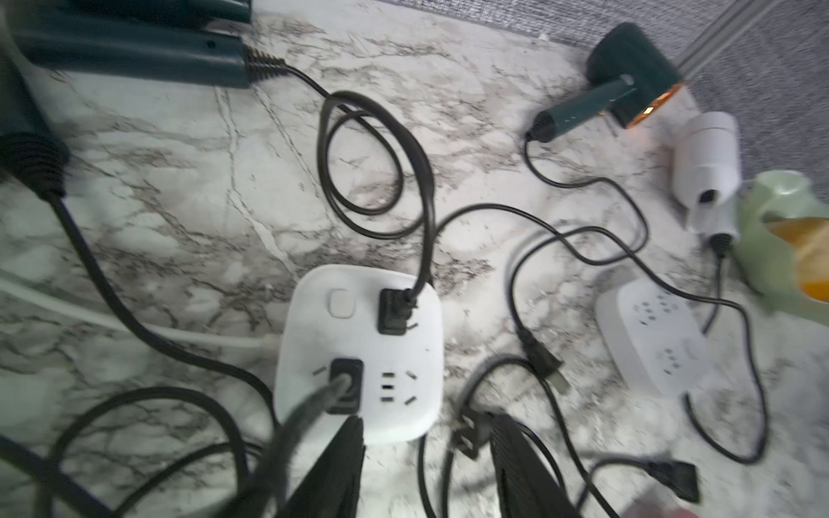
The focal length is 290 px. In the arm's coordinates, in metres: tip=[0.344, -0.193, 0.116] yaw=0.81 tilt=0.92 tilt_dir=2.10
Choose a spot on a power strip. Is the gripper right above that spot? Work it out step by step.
Power strip: pixel (310, 332)
Going straight down, the gripper lands at: (390, 418)
Error right in the image ≈ -0.040 m
Error up in the image ≈ 0.036 m
Image right, in the arm's axes = (cos(yaw), sin(yaw)) = (cos(0.81), sin(0.81)) = (0.689, 0.724)
Image up, in the arm's axes = (-sin(yaw), cos(yaw)) = (-0.724, 0.689)
Move = error right × image right + error up × image up = -0.040 × (0.689, 0.724) + 0.036 × (-0.724, 0.689) = (-0.054, -0.004) m
New position = tip + move = (0.344, -0.193) + (-0.054, -0.004) = (0.290, -0.197) m
Length of the move = √((-0.054)² + (-0.004)²) = 0.054 m
Lined up (within 0.02 m)? 0.054 ≥ 0.02, so no
